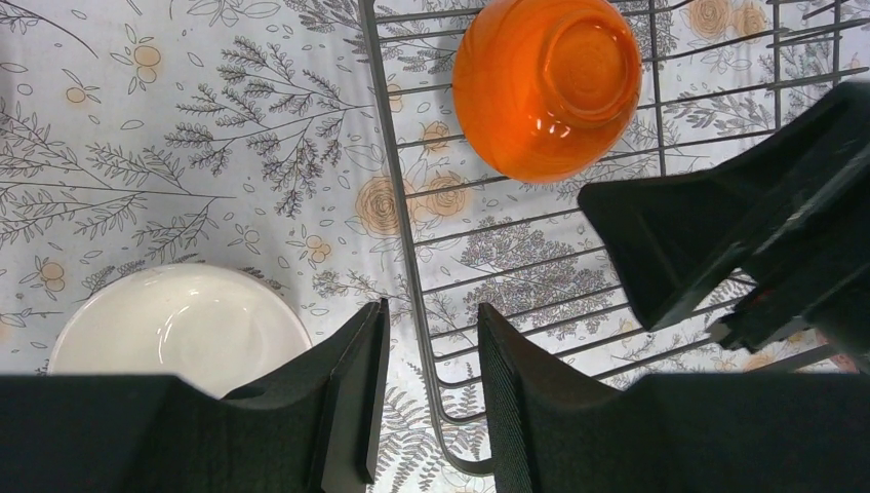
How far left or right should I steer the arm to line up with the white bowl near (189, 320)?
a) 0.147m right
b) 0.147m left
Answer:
b) 0.147m left
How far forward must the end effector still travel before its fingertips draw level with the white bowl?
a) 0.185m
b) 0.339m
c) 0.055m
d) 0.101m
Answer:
c) 0.055m
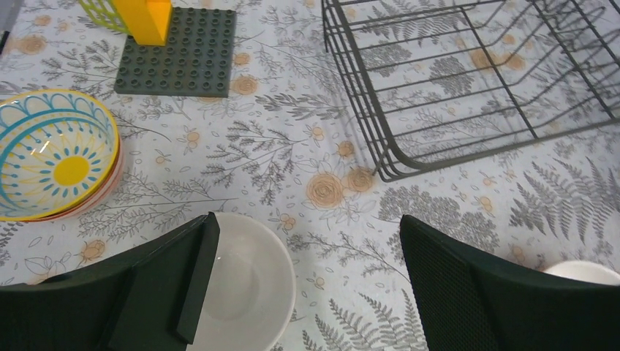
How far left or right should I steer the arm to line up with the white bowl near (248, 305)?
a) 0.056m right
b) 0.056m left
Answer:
b) 0.056m left
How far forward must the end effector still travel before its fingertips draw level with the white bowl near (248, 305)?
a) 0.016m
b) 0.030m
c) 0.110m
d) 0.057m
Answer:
a) 0.016m
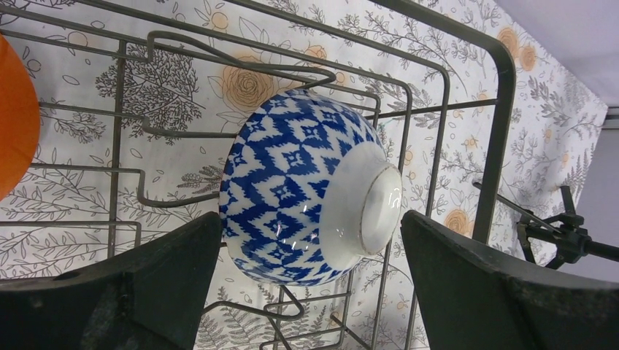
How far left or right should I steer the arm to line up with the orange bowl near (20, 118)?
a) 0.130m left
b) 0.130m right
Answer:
a) 0.130m left
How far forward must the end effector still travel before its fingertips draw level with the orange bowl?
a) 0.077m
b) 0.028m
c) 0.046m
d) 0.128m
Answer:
b) 0.028m
